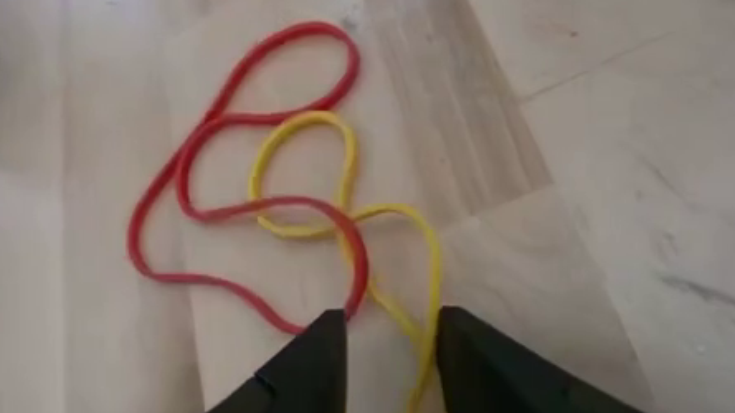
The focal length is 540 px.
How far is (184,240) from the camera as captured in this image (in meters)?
0.159

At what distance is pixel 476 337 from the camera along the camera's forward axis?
8.9 cm

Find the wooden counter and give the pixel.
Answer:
(635, 187)

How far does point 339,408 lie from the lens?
3.29 inches

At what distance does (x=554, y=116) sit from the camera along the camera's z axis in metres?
0.121

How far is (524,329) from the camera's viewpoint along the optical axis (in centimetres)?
10.8

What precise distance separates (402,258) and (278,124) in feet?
0.192

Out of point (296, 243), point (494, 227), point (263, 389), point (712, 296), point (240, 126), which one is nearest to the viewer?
point (263, 389)

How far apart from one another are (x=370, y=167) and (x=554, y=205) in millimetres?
46

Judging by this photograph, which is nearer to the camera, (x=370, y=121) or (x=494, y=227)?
(x=494, y=227)

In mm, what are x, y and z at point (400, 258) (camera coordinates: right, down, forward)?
(8, 12, 126)

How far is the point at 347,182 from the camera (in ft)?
0.452

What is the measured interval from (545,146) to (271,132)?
0.076 metres

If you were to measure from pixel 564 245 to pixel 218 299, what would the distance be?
9.1cm

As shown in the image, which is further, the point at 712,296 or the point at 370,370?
the point at 370,370

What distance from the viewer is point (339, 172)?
14.2 cm

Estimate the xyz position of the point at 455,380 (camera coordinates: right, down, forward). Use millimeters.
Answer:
(15, 31, 93)

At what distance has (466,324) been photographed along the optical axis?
0.097 meters
